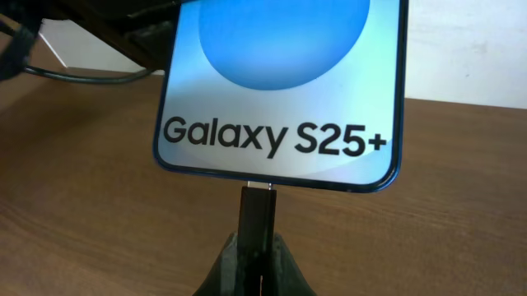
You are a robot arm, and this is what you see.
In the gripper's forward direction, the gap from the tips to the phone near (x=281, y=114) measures 0.7 centimeters.
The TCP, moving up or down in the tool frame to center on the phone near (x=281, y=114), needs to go 4.6 centimeters up.
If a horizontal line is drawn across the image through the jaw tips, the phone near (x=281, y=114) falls above it.
